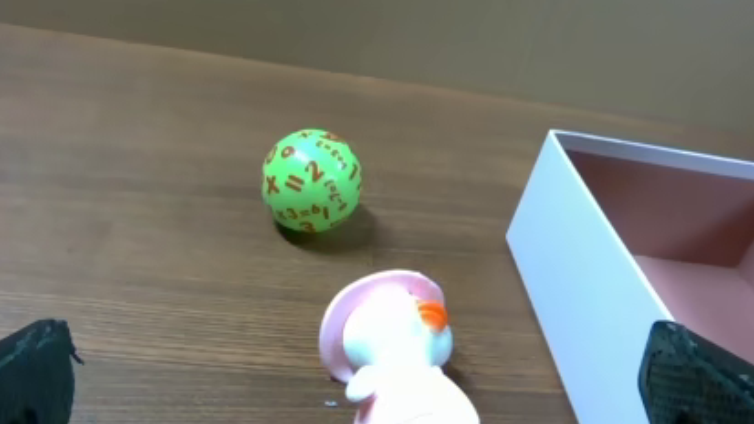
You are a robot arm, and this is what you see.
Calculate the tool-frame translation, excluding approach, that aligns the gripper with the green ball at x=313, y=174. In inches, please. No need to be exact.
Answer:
left 1 / down 4
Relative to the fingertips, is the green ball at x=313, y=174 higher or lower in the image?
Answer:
higher
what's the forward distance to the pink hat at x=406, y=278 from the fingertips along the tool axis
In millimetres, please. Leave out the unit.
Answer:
166
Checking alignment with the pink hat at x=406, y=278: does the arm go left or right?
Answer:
right
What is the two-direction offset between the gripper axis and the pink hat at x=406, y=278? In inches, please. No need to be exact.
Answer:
right 1 / down 5
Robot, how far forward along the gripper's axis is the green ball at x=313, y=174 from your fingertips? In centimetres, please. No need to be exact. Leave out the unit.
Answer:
24
